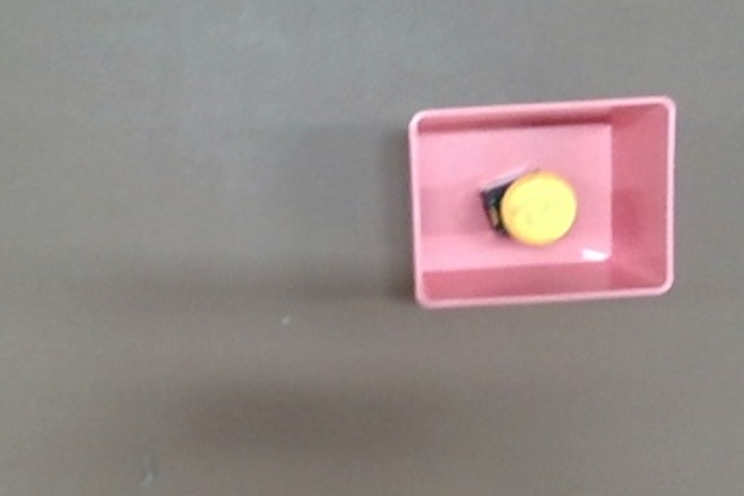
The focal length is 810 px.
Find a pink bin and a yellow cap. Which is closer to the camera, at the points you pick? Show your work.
Pink bin: at (609, 146), depth ≈ 50.6 cm
Yellow cap: at (540, 199), depth ≈ 43.1 cm
Depths: 43.1 < 50.6
Closer to the camera: yellow cap
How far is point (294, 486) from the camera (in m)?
0.55
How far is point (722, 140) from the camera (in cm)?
50.6
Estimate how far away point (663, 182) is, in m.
0.45
